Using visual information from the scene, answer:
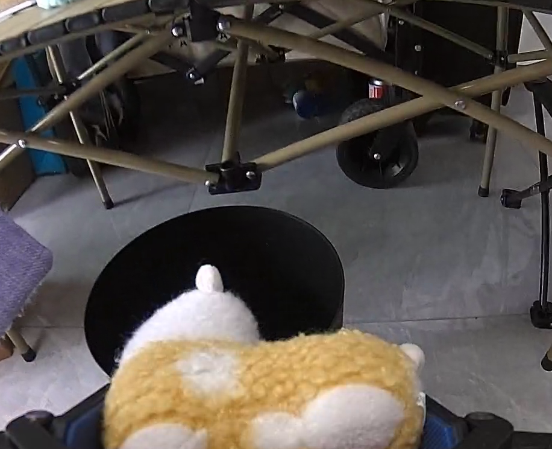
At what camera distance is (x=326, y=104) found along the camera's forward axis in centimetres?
125.2

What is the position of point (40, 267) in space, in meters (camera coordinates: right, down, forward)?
(-0.146, 0.023, 0.250)

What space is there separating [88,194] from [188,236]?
2.383 ft

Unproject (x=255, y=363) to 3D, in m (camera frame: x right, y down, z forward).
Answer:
(-0.005, 0.034, 0.106)

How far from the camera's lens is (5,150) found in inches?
16.55

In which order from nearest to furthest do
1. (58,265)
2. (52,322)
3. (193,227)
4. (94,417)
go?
(94,417)
(193,227)
(52,322)
(58,265)

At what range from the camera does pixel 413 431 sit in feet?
0.32

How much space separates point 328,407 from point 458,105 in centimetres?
31.5

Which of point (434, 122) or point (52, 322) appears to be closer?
point (52, 322)

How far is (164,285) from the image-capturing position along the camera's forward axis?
17.76 inches

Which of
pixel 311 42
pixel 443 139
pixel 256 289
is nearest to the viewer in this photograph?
pixel 311 42

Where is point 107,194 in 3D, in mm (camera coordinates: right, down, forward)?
(-382, -75, 975)

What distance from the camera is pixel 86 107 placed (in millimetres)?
893

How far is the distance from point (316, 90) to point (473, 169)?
53.6cm

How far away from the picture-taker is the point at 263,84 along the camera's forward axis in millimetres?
1411

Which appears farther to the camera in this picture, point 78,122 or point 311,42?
point 78,122

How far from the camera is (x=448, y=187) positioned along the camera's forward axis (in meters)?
0.91

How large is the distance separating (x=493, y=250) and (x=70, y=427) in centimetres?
79.6

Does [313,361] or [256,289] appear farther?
[256,289]

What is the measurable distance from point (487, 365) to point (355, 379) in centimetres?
57.2

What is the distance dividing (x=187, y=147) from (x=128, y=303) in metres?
0.82

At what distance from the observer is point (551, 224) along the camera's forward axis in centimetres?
79.2

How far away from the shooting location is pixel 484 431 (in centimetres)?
8.0
